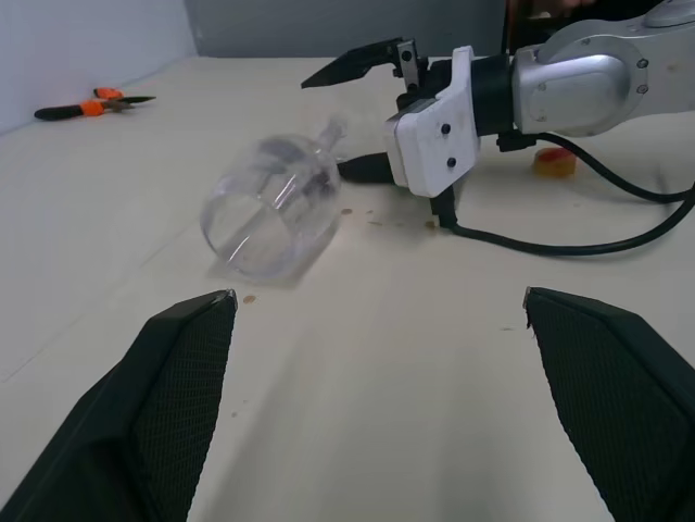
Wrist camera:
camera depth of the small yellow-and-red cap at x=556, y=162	32.4 cm
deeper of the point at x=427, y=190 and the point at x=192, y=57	the point at x=192, y=57
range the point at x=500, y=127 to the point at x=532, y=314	20.4 cm
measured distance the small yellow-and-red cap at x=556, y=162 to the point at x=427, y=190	14.2 cm
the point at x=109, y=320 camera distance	25.9 cm
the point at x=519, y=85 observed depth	25.1 cm
